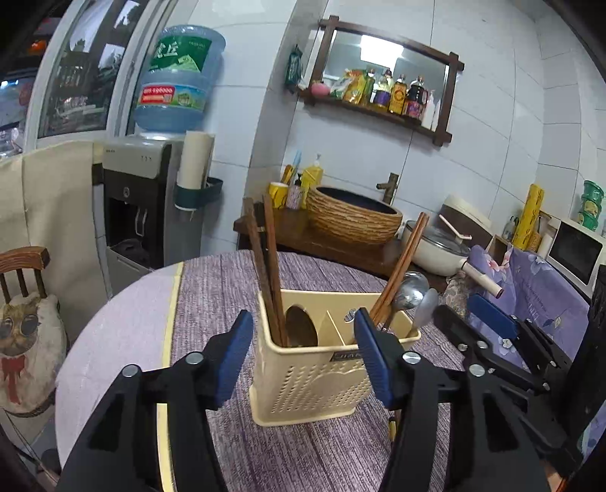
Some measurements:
Estimate the camera's range to point x=242, y=222. Tell me briefly.
Around 778 mm.

Point x=320, y=206: less than 500 mm from camera?
No

How far away from the viewer does point x=372, y=164 sit? Tell me briefly.
It's about 1036 mm away.

Could you estimate how far point x=152, y=276 is from the camera? Tell me briefly.
Its depth is about 383 mm.

Looking at this photo, is point x=243, y=341 farther from the camera than point x=361, y=159?
No

